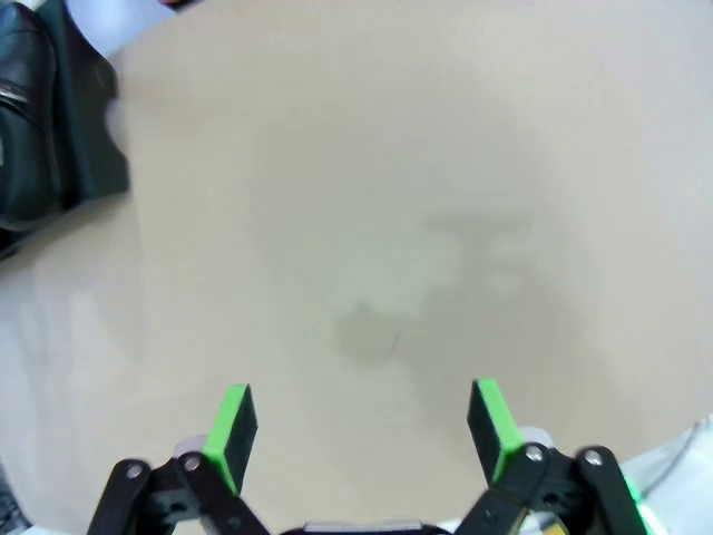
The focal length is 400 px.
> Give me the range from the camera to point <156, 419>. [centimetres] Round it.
37 centimetres
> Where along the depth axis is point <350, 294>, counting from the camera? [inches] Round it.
13 inches
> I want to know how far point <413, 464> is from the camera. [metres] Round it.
0.34 metres
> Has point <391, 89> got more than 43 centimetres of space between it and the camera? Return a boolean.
false
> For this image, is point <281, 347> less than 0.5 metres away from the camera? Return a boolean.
true
